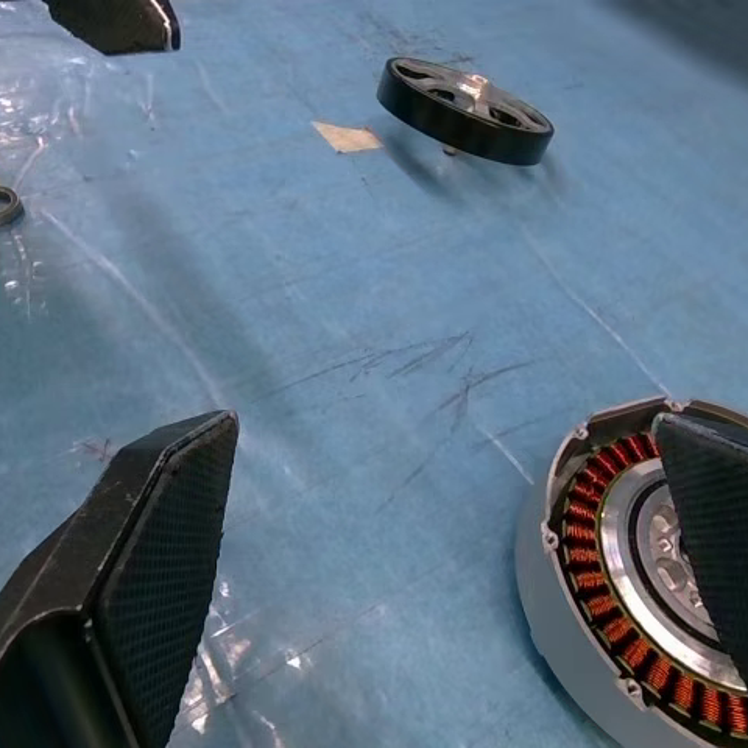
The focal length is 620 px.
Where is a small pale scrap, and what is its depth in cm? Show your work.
Pixel: (345, 139)
Endpoints: (323, 136), (381, 144)
Apparent span = √((381 - 323)² + (144 - 136)²) = 59 px
Physical span ≈ 2.9 cm
Distance = focal length × physical span / apparent span = 620 × 2.9 / 59 = 30.5 cm
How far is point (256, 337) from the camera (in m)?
0.211
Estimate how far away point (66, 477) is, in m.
0.170
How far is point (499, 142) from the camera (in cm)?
27.2
